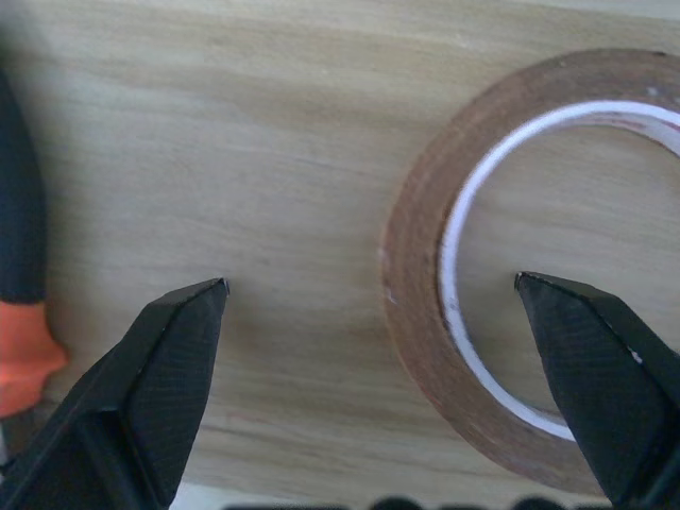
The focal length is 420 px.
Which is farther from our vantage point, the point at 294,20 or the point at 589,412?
the point at 294,20

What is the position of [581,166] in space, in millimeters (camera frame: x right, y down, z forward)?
(63, -22, 106)

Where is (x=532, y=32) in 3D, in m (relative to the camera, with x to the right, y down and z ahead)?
(0.050, -0.055, 0.104)

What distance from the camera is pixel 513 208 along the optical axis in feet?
0.35

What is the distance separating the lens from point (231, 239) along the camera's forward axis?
10.8 centimetres

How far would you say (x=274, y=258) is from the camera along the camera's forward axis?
0.354 ft

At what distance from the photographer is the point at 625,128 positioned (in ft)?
0.35

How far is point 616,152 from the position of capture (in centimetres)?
10.6

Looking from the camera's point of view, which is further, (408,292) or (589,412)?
(408,292)

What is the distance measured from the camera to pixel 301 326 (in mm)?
108

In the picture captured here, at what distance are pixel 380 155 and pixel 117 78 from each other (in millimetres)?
70

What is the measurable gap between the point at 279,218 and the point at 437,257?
41mm

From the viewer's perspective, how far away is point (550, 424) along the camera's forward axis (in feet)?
0.33

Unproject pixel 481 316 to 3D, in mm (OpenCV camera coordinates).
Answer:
(37, 16, 105)

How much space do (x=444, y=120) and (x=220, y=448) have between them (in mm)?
102

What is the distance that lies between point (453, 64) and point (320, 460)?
0.11 meters

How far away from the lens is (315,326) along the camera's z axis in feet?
0.35

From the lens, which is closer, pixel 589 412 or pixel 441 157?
pixel 589 412

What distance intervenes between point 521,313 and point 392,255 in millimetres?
36

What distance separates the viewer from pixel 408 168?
10.5cm
